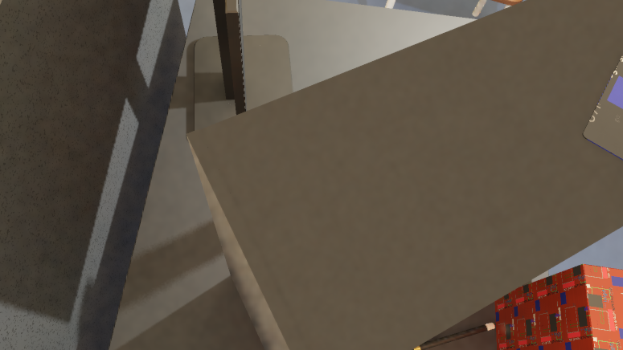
The monitor @ (259, 63) or the pen @ (454, 336), which one's closer?
the pen
So how far away from us is the surface at (469, 171) in this picture (cm)?
29.7 centimetres
How far into the scene is the surface at (387, 46), counting from the camera (cm)?
87.4 centimetres
